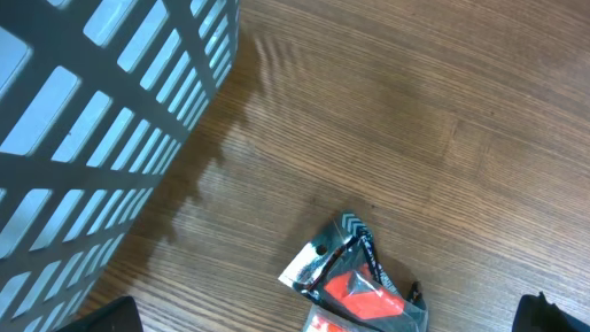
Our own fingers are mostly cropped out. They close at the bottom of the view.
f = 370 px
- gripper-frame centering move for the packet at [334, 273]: right: 0.5 cm / down: 12.6 cm
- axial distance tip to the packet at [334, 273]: 16.9 cm
